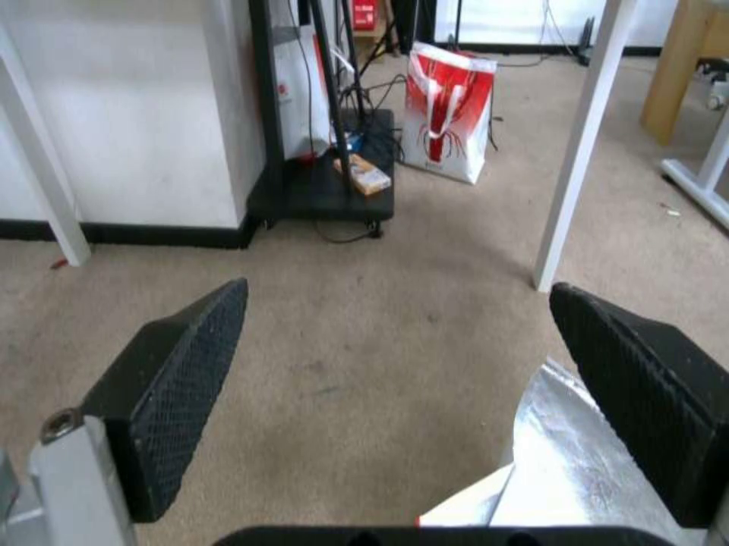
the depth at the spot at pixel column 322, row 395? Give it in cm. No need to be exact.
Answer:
The camera is 72 cm from the spot at pixel column 322, row 395.
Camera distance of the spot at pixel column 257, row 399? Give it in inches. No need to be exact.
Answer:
Looks like 28 in.
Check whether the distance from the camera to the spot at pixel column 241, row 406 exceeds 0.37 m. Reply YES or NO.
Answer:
YES
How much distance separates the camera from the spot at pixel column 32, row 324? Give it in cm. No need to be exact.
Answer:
It's about 83 cm away.
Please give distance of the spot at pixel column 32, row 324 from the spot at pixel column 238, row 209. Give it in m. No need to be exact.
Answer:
Around 0.50 m.
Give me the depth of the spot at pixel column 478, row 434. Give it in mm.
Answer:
Depth: 655 mm.
